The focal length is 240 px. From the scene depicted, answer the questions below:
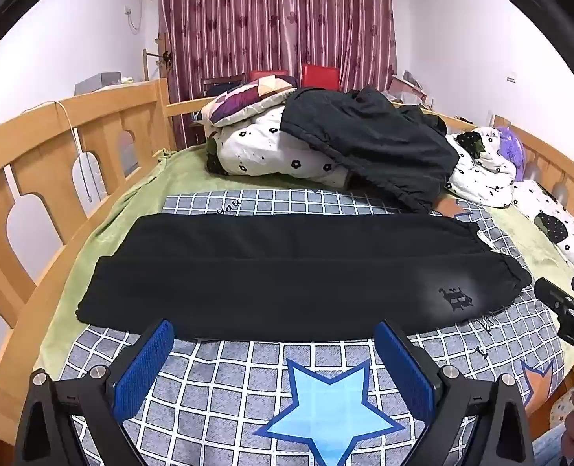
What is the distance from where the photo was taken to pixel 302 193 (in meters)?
0.64

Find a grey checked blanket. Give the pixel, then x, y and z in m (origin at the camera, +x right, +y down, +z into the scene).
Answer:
(239, 403), at (-0.055, 0.204, 0.235)

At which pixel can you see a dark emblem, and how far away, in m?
(457, 299), 0.346 m

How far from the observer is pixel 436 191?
0.58 meters

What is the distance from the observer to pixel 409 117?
0.80 meters

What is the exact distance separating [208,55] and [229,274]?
2337 mm

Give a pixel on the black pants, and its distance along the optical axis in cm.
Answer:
[278,277], 38.9 cm

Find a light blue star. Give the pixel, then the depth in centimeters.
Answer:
(327, 407), 23.3 centimeters

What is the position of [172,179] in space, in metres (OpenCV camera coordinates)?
(-0.408, -0.197, 0.787)

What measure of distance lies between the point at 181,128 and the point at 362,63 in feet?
6.32

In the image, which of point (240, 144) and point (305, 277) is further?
point (240, 144)

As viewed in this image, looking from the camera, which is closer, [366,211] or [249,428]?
[249,428]

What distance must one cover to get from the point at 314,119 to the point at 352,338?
0.54m

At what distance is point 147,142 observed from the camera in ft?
2.75

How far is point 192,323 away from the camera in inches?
12.83

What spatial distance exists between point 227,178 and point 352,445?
77.5 cm

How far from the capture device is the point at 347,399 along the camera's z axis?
24.2 cm

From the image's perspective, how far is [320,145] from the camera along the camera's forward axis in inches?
23.28

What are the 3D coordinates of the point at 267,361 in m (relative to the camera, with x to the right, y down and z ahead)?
(-0.024, 0.169, 0.289)

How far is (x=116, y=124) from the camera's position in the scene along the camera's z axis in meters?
0.59

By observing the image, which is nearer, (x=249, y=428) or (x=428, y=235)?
(x=249, y=428)
